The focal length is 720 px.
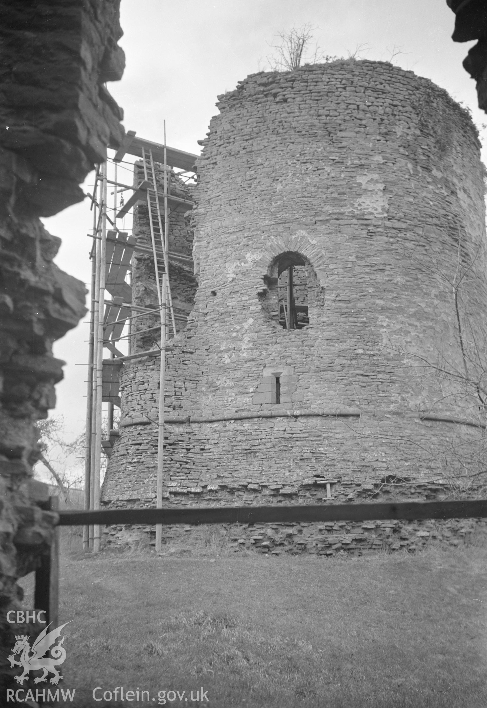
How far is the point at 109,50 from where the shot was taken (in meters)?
4.61

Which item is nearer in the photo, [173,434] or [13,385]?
[13,385]

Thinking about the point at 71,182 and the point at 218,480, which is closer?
the point at 71,182

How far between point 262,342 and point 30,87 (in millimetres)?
8869

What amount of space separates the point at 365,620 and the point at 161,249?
9.78m

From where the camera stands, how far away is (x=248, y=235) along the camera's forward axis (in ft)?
44.3

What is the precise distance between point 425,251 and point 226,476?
565cm

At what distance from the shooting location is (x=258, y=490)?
477 inches

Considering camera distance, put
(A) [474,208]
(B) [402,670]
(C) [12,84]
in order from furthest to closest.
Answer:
(A) [474,208], (B) [402,670], (C) [12,84]

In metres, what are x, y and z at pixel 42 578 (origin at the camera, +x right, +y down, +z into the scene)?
(-1.02, 1.14, 3.65)

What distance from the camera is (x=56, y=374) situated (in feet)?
14.6

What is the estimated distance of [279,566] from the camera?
10.7m

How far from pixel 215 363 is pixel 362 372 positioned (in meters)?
2.68

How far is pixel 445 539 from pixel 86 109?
9.92 metres

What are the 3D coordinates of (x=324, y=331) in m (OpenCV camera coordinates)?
(1.44, -0.40, 12.76)

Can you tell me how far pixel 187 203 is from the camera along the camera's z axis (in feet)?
54.0

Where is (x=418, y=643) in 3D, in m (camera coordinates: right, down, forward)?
(1.89, 3.14, 7.75)

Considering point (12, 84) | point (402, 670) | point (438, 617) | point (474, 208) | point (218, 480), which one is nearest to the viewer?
point (12, 84)

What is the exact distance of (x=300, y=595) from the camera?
30.5 ft

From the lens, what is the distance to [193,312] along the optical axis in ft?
44.7

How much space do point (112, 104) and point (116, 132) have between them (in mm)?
184

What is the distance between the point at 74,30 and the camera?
14.1 feet

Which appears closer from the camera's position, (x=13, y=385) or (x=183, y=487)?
(x=13, y=385)
